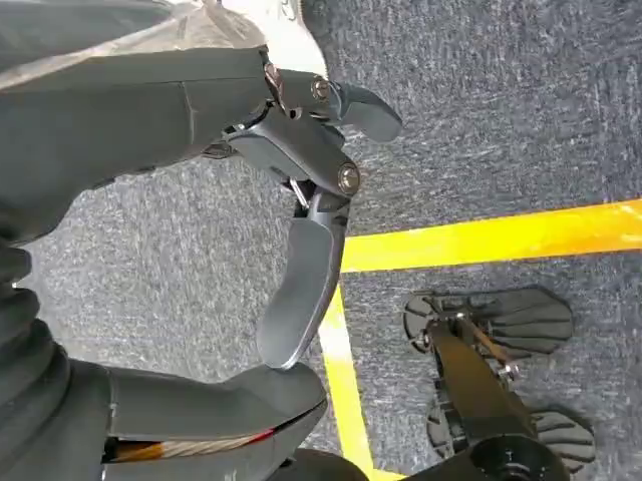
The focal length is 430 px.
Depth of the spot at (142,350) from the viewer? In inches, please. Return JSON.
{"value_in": 43.5}
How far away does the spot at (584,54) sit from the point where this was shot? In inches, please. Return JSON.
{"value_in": 20.2}
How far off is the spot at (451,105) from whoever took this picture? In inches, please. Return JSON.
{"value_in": 23.7}
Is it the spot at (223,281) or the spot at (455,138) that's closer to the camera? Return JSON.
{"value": "spot at (455,138)"}
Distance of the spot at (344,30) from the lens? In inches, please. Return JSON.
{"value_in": 26.3}
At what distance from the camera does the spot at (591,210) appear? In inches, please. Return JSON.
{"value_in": 21.1}
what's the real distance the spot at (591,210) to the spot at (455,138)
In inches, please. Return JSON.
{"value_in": 7.8}
